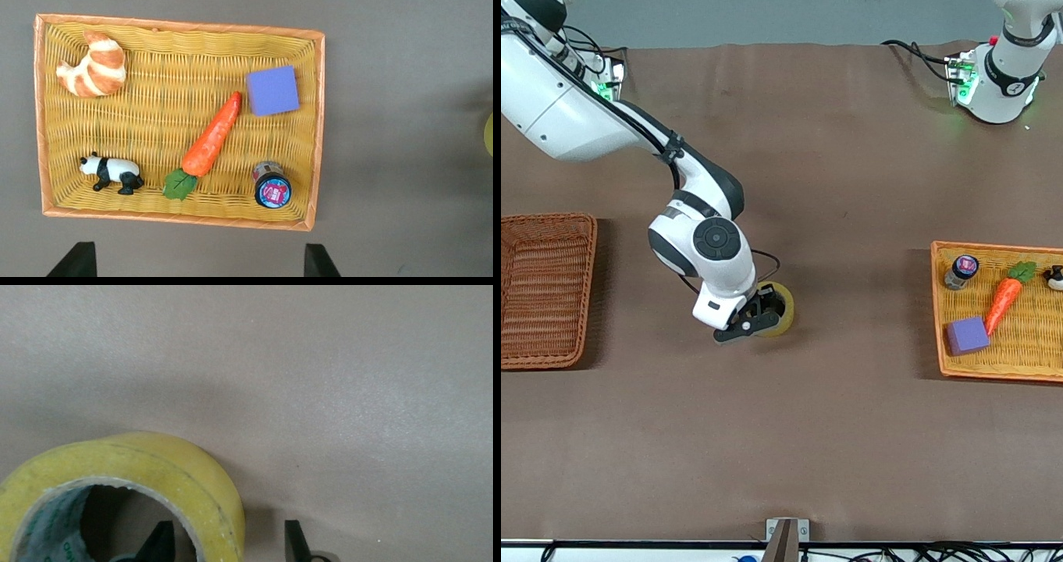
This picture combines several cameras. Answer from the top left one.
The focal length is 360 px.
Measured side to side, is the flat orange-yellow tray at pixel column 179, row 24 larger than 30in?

no

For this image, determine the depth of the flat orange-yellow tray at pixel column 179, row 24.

roughly 47.6cm

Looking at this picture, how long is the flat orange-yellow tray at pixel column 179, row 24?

roughly 40.1cm

